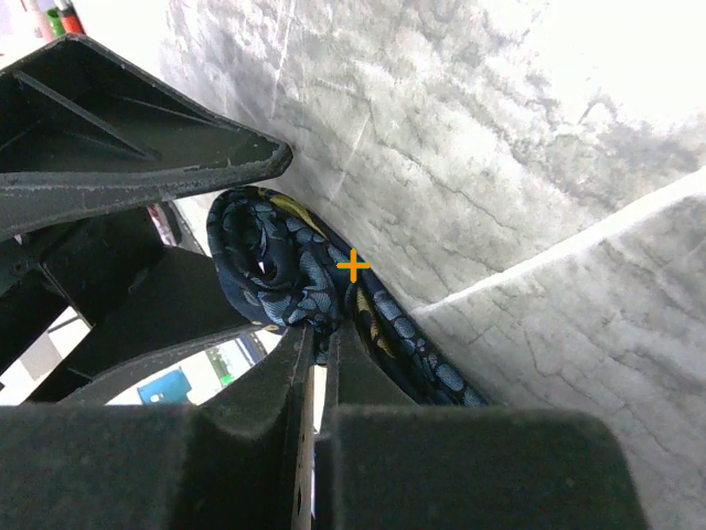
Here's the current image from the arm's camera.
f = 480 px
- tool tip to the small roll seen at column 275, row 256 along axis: 14 mm
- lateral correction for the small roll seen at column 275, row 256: left
